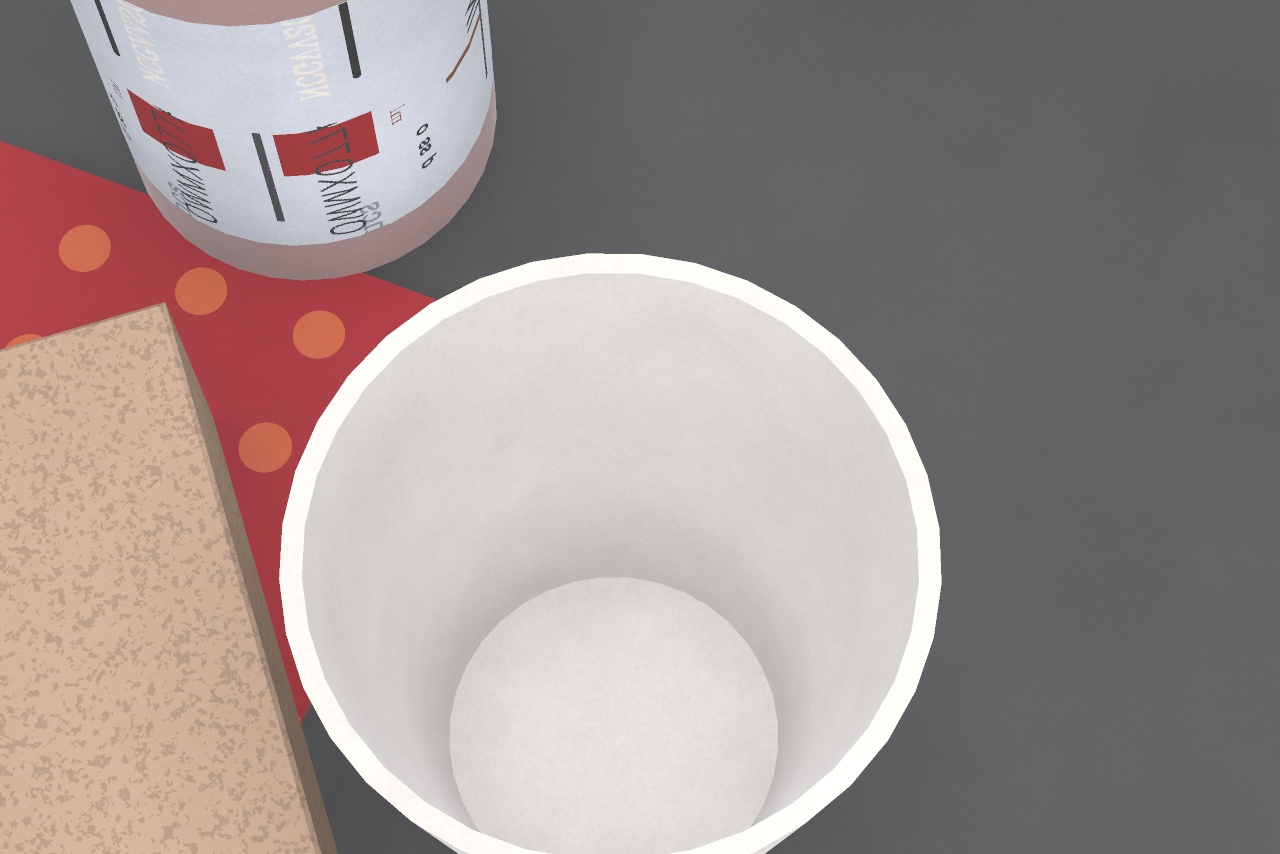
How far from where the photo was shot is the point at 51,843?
37.0 cm

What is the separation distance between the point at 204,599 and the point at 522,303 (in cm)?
7.2

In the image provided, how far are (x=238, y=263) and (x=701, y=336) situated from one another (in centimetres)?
12.6

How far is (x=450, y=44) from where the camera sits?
16.24 inches

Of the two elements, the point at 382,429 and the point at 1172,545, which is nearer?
the point at 382,429

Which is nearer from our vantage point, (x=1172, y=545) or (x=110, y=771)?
(x=110, y=771)

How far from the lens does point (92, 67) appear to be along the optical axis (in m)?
0.477

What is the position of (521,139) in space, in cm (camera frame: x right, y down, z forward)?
(-2.2, -5.4, 47.2)

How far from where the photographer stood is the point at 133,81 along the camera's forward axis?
0.404 metres

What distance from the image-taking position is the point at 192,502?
38.9 centimetres

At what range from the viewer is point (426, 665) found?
40.8cm

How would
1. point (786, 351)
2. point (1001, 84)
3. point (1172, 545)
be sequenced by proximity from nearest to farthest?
point (786, 351) < point (1172, 545) < point (1001, 84)

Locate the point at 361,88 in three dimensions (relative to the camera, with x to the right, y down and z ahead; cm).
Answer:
(-4.4, -5.3, 40.0)

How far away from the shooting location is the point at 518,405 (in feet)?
1.240

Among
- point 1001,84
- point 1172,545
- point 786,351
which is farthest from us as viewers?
point 1001,84

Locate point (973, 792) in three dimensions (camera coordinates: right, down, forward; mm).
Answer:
(56, 62, 428)

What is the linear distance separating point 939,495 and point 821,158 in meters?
0.069

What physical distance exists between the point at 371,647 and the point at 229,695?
24 millimetres

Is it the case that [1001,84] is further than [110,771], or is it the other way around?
[1001,84]

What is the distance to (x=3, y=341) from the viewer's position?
0.454 meters

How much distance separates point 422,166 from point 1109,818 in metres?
0.161

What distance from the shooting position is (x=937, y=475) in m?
0.448

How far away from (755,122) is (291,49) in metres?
0.118
